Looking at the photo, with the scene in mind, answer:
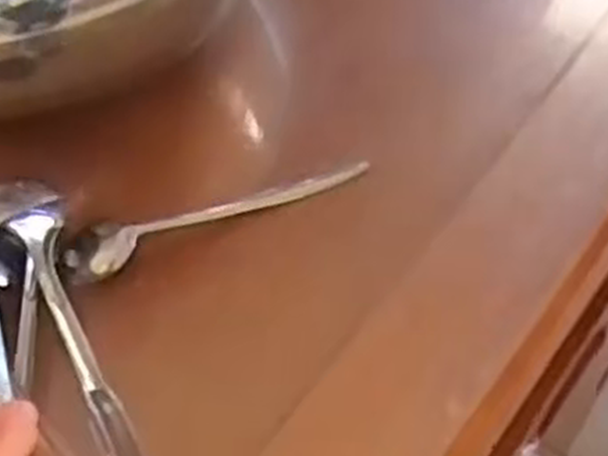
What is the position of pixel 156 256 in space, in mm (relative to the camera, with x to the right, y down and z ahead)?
(-80, 15, 553)

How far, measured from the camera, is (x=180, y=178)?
0.713 meters

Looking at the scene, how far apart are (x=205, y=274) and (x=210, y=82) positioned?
6.99 inches

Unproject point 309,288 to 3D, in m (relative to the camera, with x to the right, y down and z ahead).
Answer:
(0.002, 0.032, 0.560)

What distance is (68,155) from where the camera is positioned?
657 mm

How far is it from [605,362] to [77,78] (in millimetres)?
553

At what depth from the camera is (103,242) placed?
543 millimetres

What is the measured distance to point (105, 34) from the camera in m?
0.613

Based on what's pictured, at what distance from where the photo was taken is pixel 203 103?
26.98 inches

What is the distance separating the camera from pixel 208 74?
674 millimetres

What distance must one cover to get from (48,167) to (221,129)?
126 millimetres

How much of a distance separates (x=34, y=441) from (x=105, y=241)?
14.6 centimetres

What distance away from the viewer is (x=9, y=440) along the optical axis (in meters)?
0.399

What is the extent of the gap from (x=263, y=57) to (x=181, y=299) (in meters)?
0.245

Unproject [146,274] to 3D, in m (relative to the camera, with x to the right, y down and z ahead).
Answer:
(-0.085, 0.025, 0.548)

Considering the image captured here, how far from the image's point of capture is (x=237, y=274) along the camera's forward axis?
1.815ft

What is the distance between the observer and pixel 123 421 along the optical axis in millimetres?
472
